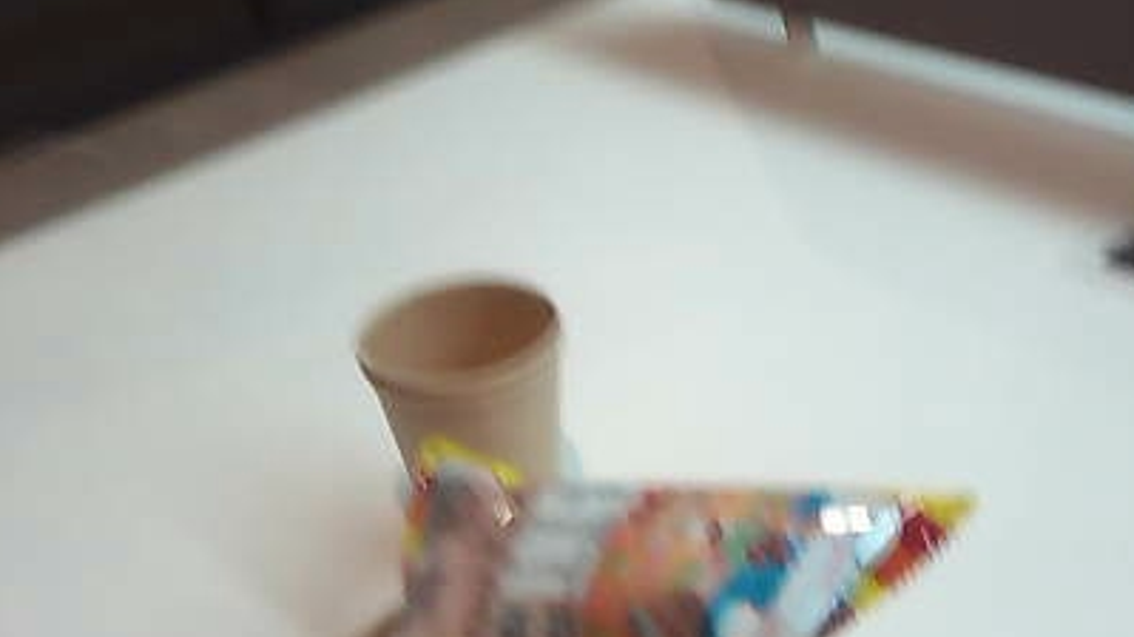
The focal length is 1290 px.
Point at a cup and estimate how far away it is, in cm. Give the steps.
Pixel: (493, 328)
Edges: (368, 379), (558, 379)
Apparent size = 558 − 368 = 190 px
Actual size ≈ 6.9 cm
Distance = focal length × actual size / apparent size = 1290 × 6.9 / 190 = 46.8 cm
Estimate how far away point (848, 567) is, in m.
0.321
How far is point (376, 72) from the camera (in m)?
3.202
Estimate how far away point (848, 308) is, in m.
0.653
